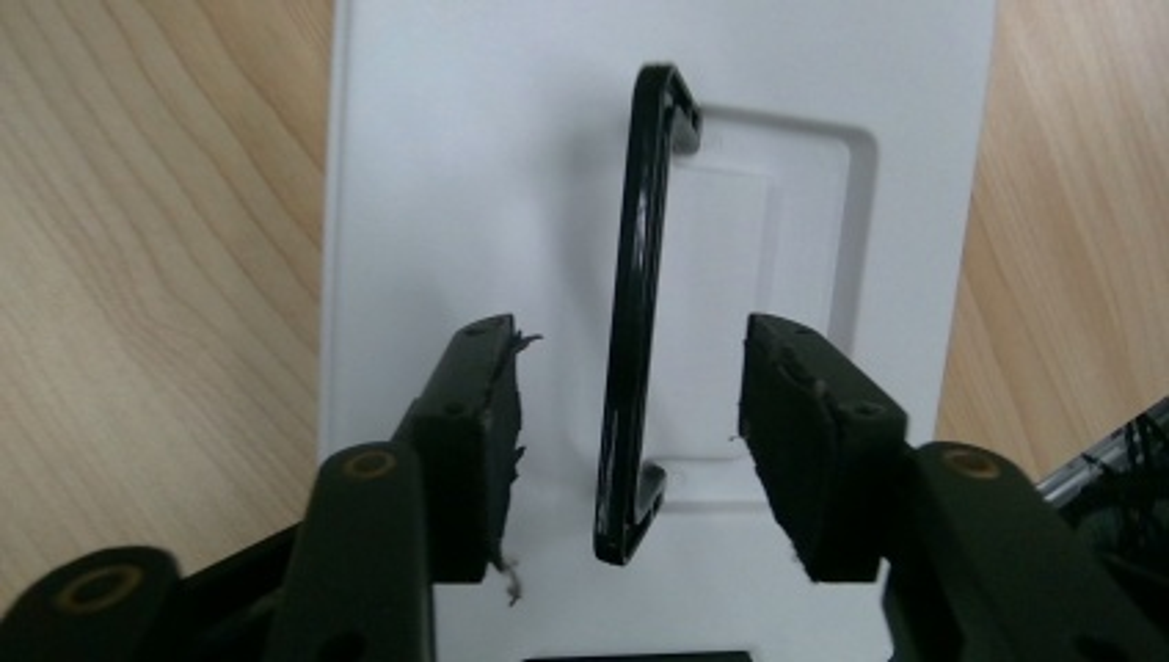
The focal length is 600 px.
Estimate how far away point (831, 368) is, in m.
0.083
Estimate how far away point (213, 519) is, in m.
0.173
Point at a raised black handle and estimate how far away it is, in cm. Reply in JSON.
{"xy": [638, 318], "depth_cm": 12.0}
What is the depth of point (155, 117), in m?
0.158
